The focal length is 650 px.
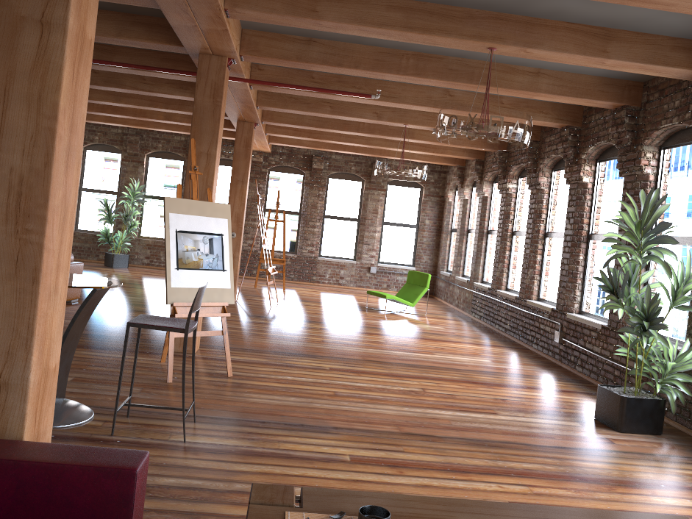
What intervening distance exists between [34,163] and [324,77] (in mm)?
6231

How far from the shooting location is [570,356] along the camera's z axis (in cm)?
826

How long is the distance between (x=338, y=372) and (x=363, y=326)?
342cm

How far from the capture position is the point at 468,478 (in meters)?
4.10

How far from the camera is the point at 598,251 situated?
8.10m

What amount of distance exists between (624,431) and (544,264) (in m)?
4.55

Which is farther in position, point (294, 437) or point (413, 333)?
point (413, 333)

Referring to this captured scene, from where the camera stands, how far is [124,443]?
404 centimetres

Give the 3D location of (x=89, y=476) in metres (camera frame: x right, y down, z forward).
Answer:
(-0.84, 0.71, 2.16)

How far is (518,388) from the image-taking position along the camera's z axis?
22.4 ft

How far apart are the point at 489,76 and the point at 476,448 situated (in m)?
2.99

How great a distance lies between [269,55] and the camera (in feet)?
21.8

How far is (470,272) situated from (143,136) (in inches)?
329

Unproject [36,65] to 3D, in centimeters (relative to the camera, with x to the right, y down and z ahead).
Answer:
(-110, -69, 229)

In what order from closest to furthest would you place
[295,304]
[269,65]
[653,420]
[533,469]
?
[533,469], [653,420], [269,65], [295,304]

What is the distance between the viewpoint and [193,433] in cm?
436

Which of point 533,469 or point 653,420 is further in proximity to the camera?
point 653,420

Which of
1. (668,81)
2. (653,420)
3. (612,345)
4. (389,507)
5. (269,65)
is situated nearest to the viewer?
(389,507)

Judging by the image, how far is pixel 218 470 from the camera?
3777 mm

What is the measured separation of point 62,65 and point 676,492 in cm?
429

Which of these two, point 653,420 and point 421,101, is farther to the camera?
point 421,101

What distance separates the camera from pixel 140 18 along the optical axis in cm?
653

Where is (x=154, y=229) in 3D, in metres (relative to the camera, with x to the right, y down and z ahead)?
(-4.66, -0.73, 15.88)
